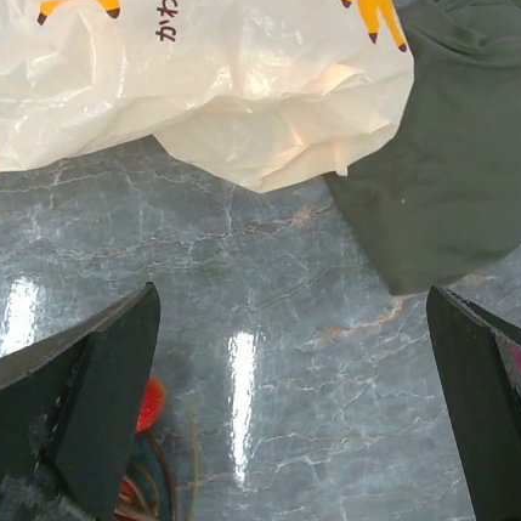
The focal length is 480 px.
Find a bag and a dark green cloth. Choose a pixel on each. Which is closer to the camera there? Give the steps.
Bag: pixel (156, 60), depth ≈ 24.0 cm
Dark green cloth: pixel (483, 181), depth ≈ 39.5 cm
Compare the depths: 24.0 < 39.5
Closer to the camera: bag
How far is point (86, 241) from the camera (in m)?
0.366
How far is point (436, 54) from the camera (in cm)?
39.8
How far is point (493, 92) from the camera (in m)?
0.410
